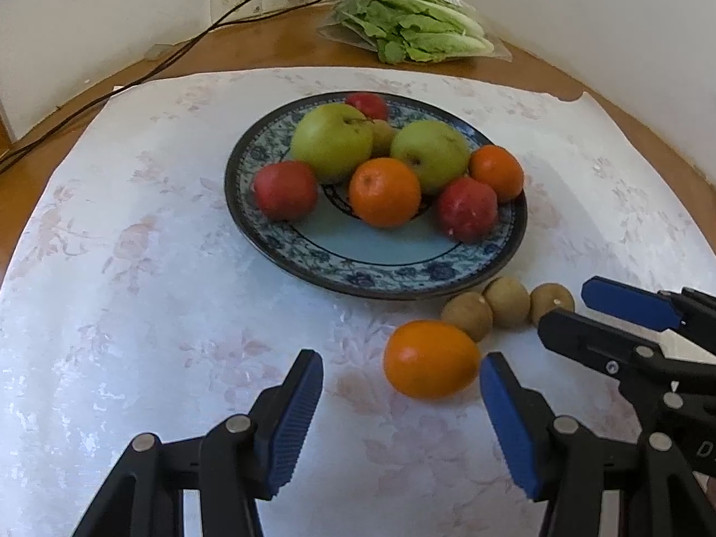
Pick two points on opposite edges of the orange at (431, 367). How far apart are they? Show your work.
Actual size ≈ 3.0 cm
Edges: (429, 399), (434, 320)
Size in the image = sqrt((434 - 429)^2 + (399 - 320)^2) = 79 px
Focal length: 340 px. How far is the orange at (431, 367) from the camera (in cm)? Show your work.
Distance = focal length * actual size / size in the image = 340 * 3.0 / 79 = 12.9 cm
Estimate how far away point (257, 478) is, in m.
0.060
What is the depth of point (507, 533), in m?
0.105
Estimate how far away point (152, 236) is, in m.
0.149
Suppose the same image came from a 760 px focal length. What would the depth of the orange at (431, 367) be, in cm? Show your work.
Distance = focal length * actual size / size in the image = 760 * 3.0 / 79 = 28.9 cm
